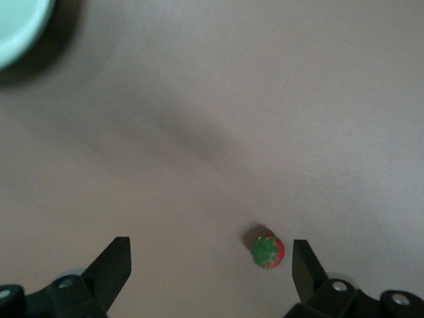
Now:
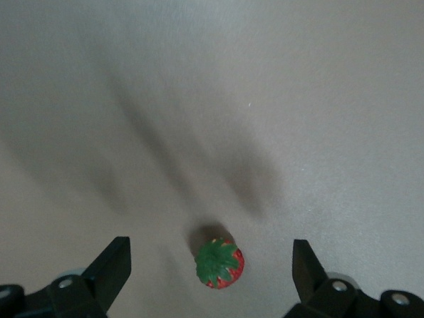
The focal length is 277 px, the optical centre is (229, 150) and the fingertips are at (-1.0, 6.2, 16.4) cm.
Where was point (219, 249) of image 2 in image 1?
[263, 242]
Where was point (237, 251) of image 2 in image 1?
[277, 240]
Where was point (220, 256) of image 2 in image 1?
[266, 247]
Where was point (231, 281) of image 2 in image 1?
[278, 261]
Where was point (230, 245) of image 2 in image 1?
[271, 238]
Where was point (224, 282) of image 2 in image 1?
[274, 263]
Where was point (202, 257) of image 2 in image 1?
[255, 250]
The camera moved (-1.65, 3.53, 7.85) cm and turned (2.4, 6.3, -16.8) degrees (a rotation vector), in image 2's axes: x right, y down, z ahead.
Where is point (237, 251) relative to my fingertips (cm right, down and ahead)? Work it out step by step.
In image 1: (277, 240)
Lens distortion: small
Without the rotation = (277, 240) rotated by (-2.4, -6.3, 16.8) degrees = (217, 258)
Parallax in x = 217 - 237 = -20 px
Pixels from centre = 217 - 229 = -12 px
Depth = (focal length · move right - pixels from centre · move ahead) / parallax = (277 · (-1.65) - (-12) · 7.85) / (-20) = (-457.05 - (-94.2)) / (-20) = -362.85 / (-20) = 18.1 cm
Right of the camera = (x - centre x) · depth / focal length = (237 - 229) · 18.1 / 277 = 0.5 cm
Down from the camera = (y - centre y) · depth / focal length = (251 - 150) · 18.1 / 277 = 6.6 cm
Offset = (right, down, depth) - fingertips = (0.5, 6.6, 18.1) - (-1.0, 6.2, 16.4) = (1.5, 0.4, 1.7) cm
Would the fingertips close on that exact spot? no
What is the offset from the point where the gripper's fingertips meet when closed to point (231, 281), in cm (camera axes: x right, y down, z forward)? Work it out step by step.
In image 1: (278, 261)
Lens distortion: small
Without the rotation = (278, 261) rotated by (-2.4, -6.3, 16.8) degrees = (212, 279)
Parallax in x = 212 - 231 = -19 px
Pixels from centre = 212 - 229 = -17 px
Depth = (focal length · move right - pixels from centre · move ahead) / parallax = (277 · (-1.65) - (-17) · 7.85) / (-19) = (-457.05 - (-133.45)) / (-19) = -323.6 / (-19) = 17.0 cm
Right of the camera = (x - centre x) · depth / focal length = (231 - 229) · 17.0 / 277 = 0.1 cm
Down from the camera = (y - centre y) · depth / focal length = (281 - 150) · 17.0 / 277 = 8.0 cm
Offset = (right, down, depth) - fingertips = (0.1, 8.0, 17.0) - (-1.0, 6.2, 16.4) = (1.1, 1.8, 0.6) cm
Would the fingertips close on that exact spot? no
